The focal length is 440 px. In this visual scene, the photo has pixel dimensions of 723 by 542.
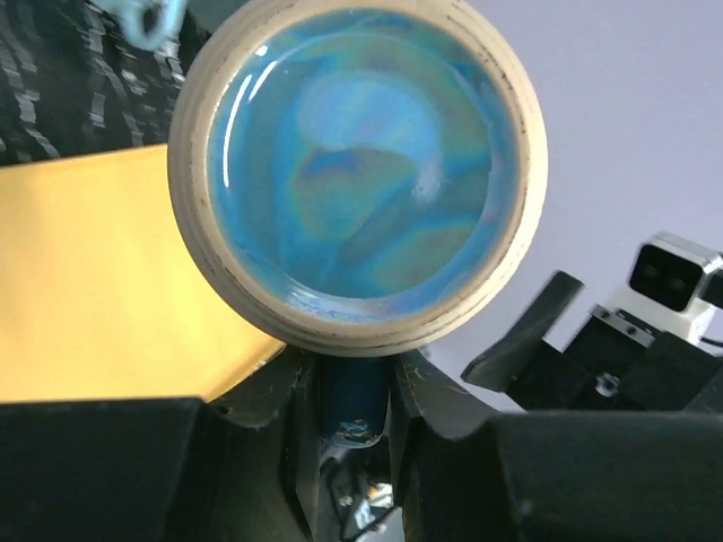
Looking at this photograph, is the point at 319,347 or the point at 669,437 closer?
the point at 669,437

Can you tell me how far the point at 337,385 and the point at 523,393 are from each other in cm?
25.1

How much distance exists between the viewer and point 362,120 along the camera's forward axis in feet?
0.31

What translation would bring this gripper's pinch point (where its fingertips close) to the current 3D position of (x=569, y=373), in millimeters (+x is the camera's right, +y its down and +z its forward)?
(148, 50, 161)

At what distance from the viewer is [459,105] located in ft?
0.31

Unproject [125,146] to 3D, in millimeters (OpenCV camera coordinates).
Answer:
(-193, -105, 355)

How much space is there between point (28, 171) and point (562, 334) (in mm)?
753

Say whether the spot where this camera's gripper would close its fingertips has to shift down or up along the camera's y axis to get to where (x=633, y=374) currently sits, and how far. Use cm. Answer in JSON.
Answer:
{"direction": "down", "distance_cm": 4.6}

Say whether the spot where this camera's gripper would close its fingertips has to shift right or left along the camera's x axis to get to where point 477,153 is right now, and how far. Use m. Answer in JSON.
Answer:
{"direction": "right", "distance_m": 0.027}

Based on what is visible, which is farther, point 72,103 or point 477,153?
point 72,103

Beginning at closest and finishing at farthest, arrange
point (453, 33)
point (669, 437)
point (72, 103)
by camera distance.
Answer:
point (669, 437), point (453, 33), point (72, 103)

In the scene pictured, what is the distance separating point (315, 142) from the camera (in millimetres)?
95

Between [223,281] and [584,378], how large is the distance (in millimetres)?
287

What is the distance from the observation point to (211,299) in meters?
0.41

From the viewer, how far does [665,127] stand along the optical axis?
2.046 feet

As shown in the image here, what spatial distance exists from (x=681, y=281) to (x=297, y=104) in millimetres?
301

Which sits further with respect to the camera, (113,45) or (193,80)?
(113,45)

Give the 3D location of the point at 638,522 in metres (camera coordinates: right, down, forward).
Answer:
(0.019, 0.017, 0.030)

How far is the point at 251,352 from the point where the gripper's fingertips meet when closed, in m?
0.32

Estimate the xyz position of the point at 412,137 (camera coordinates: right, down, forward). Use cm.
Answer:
(1.1, -3.0, 9.5)

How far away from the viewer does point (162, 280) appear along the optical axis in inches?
14.32

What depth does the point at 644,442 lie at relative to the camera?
0.03 m

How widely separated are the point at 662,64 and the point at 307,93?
0.72 metres

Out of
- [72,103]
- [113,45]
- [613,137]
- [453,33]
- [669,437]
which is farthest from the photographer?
[613,137]

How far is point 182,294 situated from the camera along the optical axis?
1.247 ft

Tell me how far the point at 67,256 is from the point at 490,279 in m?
0.31

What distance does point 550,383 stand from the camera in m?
0.31
